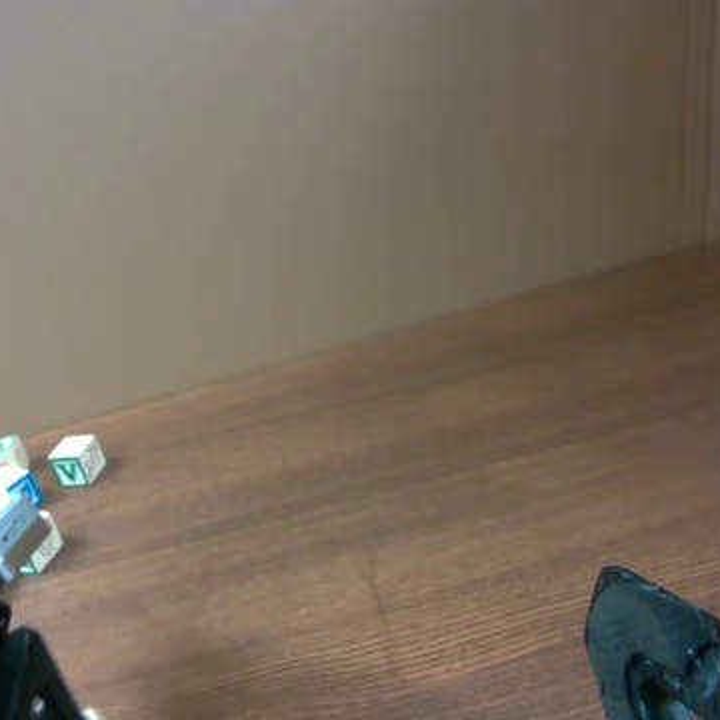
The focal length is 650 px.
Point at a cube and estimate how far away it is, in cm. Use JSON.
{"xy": [75, 459], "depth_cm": 51.5}
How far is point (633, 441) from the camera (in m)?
0.407
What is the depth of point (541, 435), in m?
0.435
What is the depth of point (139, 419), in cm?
60.6
